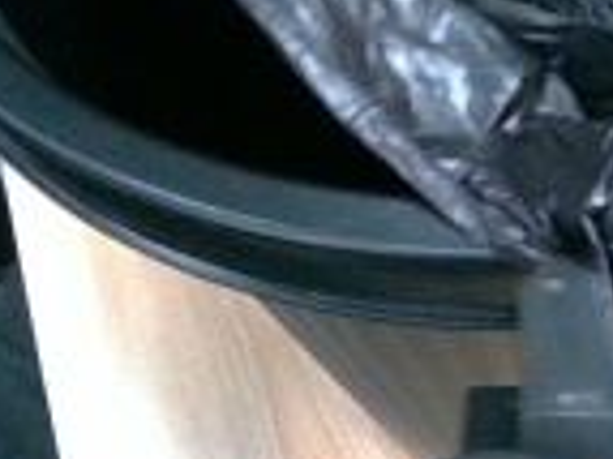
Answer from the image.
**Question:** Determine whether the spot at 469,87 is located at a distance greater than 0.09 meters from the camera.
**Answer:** yes

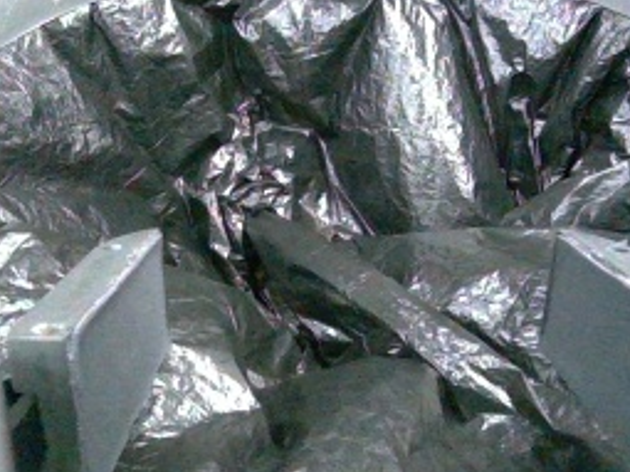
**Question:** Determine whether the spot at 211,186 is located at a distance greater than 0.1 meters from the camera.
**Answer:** yes

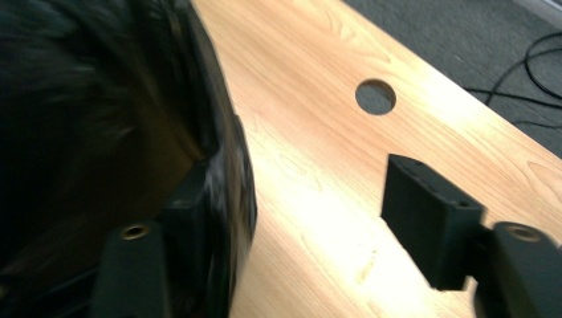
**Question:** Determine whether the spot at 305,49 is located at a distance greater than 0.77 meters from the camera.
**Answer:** no

